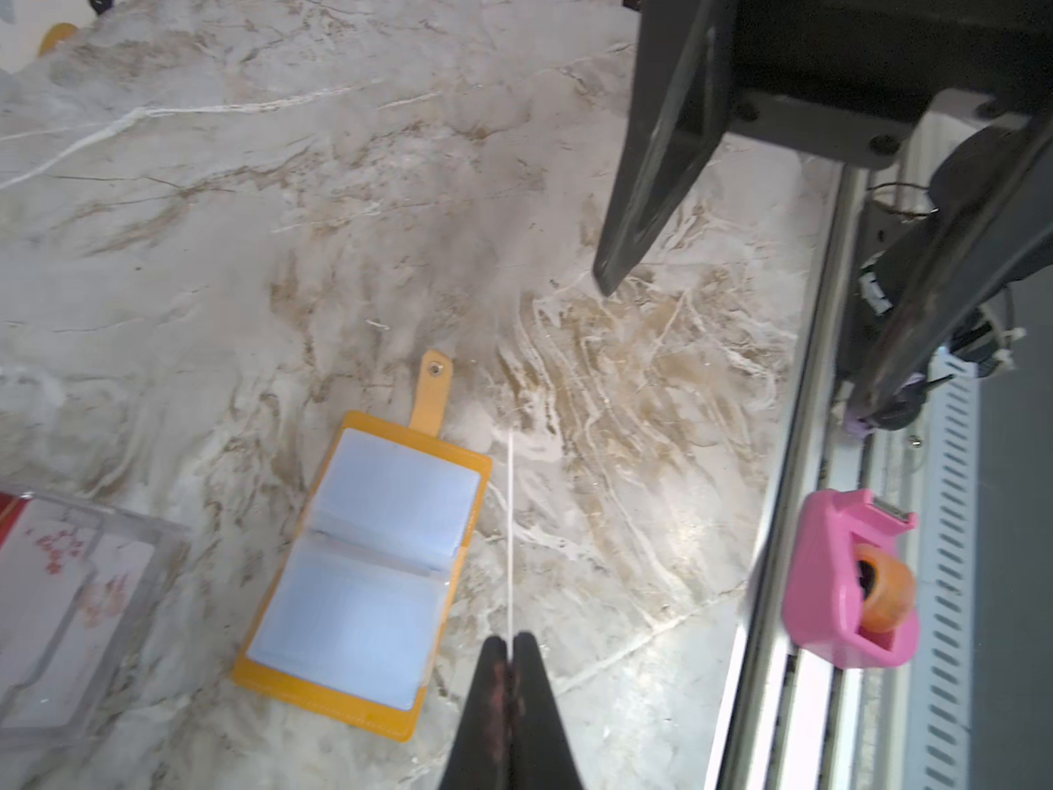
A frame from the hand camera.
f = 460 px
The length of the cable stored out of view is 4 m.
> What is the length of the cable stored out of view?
4 m
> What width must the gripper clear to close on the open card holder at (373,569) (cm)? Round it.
10 centimeters or so.
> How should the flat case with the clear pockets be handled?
Grip it gently by its edge.
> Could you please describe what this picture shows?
The picture shows a marbled surface with an open orange-yellow holder with pale inner panels, a clear case at the left, a pink tape dispenser at the right, and dark gripper parts at the edges.
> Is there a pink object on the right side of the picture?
Yes, there is a pink object on the right side.
